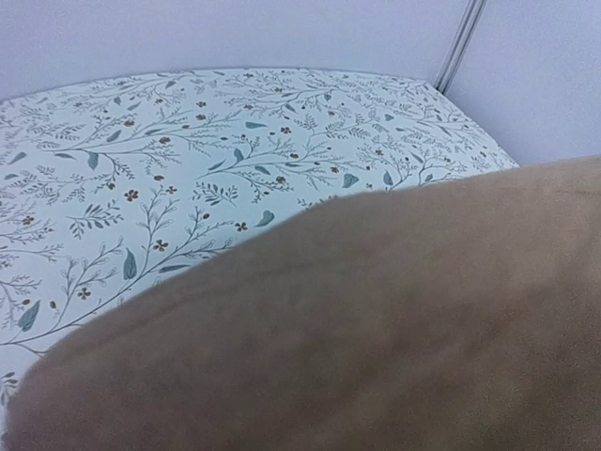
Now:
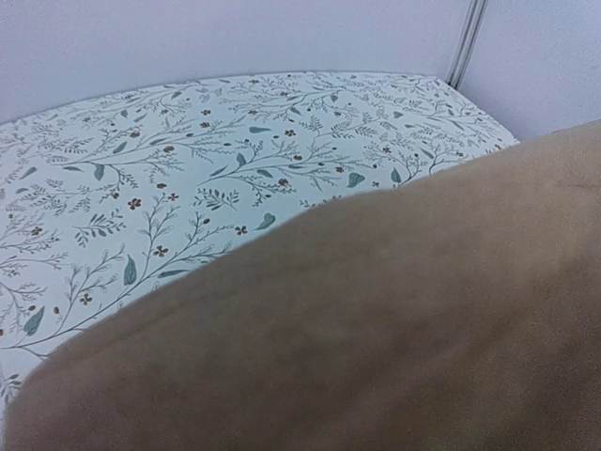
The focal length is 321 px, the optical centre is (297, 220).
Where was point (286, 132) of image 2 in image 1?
[282, 130]
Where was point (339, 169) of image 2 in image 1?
[334, 169]
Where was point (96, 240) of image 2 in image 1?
[92, 231]
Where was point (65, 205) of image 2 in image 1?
[58, 194]
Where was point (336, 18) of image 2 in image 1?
[334, 17]
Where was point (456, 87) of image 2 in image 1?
[444, 93]
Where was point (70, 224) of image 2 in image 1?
[64, 214]
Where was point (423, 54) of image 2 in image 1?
[415, 58]
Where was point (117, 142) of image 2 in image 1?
[111, 130]
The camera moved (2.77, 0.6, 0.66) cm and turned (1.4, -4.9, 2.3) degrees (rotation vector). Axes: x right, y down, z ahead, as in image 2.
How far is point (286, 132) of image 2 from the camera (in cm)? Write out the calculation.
In image 1: (282, 130)
Lens distortion: small
Corrected for the turn = (282, 130) rotated by (-1.4, 4.9, -2.3) degrees = (306, 139)
Disparity in x = 306 - 286 = 20 px
Pixels from centre = 306 - 297 = 9 px
Depth = (focal length * move right - pixels from centre * move ahead) / disparity = (321 * 2.77 - 9 * 0.66) / 20 = (889.17 - 5.94) / 20 = 883.23 / 20 = 44.2 cm
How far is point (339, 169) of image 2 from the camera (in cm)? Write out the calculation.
In image 1: (334, 169)
Lens distortion: small
Corrected for the turn = (334, 169) rotated by (-1.4, 4.9, -2.3) degrees = (360, 174)
Disparity in x = 360 - 339 = 21 px
Pixels from centre = 360 - 297 = 63 px
Depth = (focal length * move right - pixels from centre * move ahead) / disparity = (321 * 2.77 - 63 * 0.66) / 21 = (889.17 - 41.58) / 21 = 847.59 / 21 = 40.4 cm
